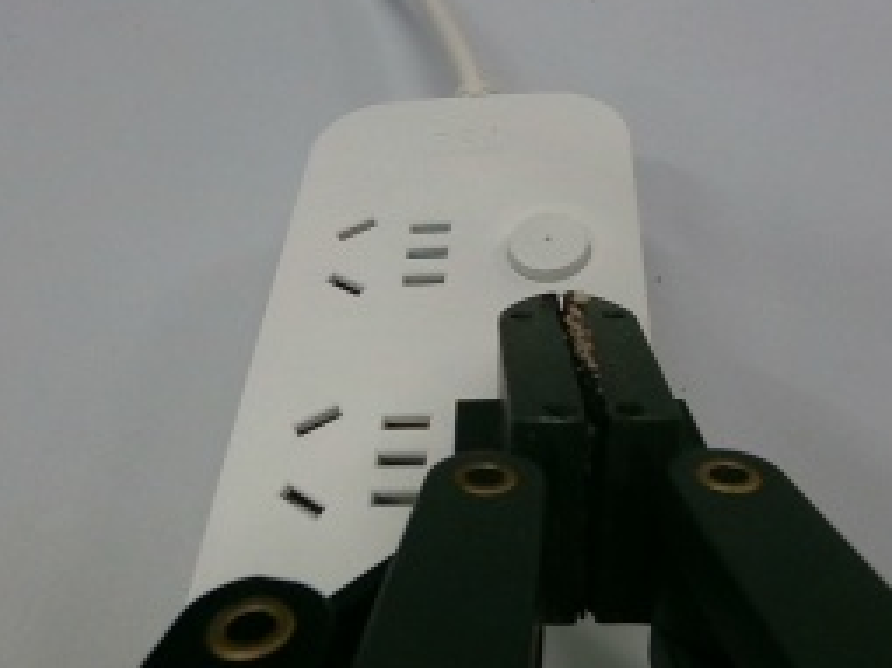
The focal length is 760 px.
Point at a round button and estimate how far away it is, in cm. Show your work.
Pixel: (543, 246)
Edges: (508, 248), (589, 248)
Apparent span = 589 - 508 = 81 px
Physical span ≈ 1.4 cm
Distance from the camera = focal length * physical span / apparent span = 760 * 1.4 / 81 = 13.1 cm
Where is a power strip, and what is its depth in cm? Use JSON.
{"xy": [463, 215], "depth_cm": 14.5}
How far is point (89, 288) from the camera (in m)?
0.192
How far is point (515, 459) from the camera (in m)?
0.075
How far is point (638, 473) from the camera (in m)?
0.077
